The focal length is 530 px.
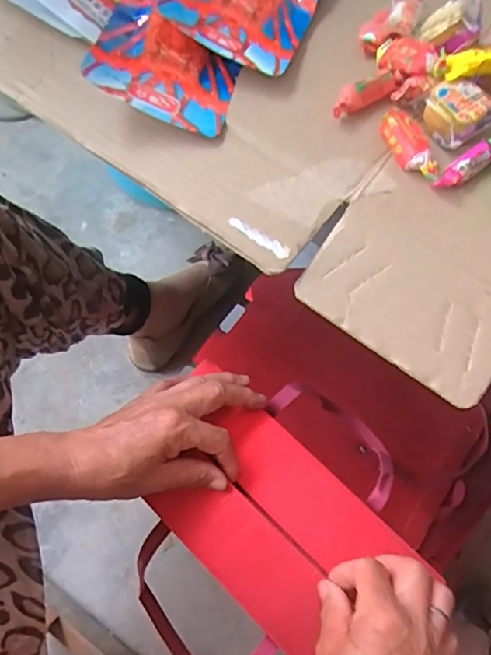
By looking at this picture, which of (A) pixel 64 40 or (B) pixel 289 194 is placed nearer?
(B) pixel 289 194

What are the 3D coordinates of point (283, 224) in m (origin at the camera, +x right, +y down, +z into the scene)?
(0.025, -0.068, 0.347)

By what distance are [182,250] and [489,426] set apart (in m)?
0.583

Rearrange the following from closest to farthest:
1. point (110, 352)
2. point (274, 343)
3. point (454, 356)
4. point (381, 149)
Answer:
point (454, 356)
point (381, 149)
point (274, 343)
point (110, 352)

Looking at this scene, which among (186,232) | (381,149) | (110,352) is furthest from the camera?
(186,232)

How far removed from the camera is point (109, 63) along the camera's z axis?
1.178 feet

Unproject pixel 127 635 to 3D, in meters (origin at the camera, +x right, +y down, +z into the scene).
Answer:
(-0.148, 0.386, 0.658)

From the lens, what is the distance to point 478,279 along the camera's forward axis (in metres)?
0.337

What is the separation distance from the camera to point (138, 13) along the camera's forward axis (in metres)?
0.381

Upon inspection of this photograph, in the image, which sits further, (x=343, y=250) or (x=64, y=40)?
(x=64, y=40)

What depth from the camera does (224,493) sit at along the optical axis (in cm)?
41.2

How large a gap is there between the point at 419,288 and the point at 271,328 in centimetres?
37.1

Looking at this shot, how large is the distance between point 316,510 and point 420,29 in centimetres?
37.9

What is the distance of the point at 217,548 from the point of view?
1.343ft

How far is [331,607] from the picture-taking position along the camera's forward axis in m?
0.365

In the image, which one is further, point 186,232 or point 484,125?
point 186,232

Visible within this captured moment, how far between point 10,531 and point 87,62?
346 millimetres

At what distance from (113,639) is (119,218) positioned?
2.010 feet

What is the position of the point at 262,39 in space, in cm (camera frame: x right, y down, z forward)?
(1.3, -21.7, 39.7)

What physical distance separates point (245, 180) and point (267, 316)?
1.173 feet

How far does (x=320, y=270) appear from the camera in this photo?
350 millimetres

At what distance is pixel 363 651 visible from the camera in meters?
0.312

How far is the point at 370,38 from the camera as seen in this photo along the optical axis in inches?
15.57
